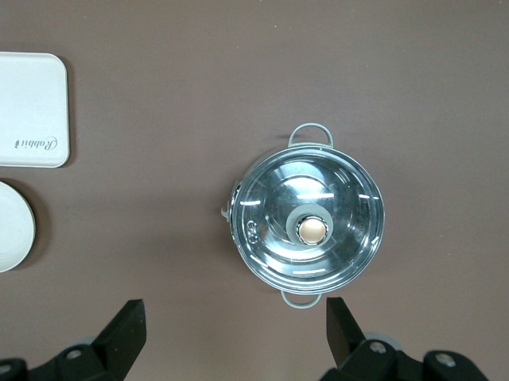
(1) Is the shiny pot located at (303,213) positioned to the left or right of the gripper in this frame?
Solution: right
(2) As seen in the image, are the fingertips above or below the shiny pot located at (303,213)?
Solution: below
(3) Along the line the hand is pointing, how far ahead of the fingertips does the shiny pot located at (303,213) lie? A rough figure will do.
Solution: 28 centimeters
